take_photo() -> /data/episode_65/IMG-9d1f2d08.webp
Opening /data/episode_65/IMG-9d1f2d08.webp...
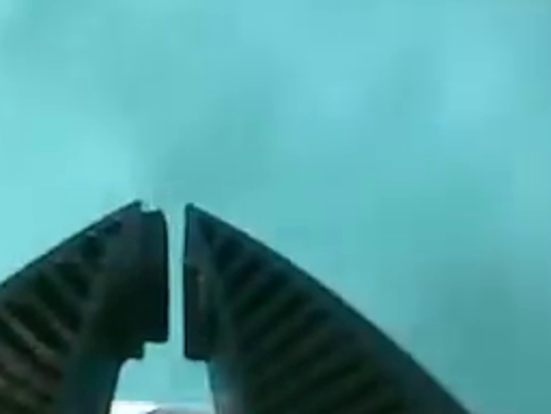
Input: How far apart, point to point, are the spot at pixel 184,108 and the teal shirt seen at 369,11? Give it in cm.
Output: about 3.9 centimeters
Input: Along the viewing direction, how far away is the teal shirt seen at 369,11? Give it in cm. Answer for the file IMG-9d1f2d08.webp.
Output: about 18.1 centimeters
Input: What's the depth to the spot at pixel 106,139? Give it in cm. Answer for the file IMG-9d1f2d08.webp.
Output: about 18.4 centimeters
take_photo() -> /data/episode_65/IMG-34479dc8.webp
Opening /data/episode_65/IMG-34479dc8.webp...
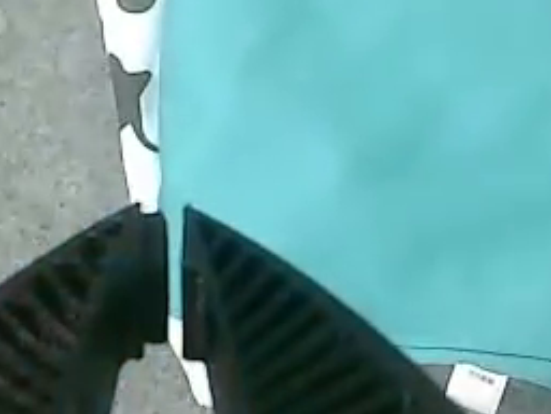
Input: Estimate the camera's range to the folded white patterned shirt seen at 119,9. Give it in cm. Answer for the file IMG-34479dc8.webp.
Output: about 26.9 centimeters
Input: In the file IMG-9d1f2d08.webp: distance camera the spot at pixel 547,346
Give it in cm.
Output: about 19.0 centimeters
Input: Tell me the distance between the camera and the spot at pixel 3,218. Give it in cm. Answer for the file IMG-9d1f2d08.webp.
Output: about 18.8 centimeters
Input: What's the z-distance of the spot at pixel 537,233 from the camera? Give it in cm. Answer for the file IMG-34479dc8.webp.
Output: about 25.8 centimeters
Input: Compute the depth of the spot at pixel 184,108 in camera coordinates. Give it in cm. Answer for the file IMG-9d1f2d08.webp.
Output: about 18.5 centimeters
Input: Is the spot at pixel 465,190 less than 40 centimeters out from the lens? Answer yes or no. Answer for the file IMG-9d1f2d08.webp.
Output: yes
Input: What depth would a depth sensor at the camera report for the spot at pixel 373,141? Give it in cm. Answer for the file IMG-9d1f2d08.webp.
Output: about 18.8 centimeters
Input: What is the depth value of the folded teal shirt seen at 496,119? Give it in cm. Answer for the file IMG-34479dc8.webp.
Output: about 25.8 centimeters
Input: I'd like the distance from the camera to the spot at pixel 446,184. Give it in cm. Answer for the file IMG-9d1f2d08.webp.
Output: about 18.9 centimeters
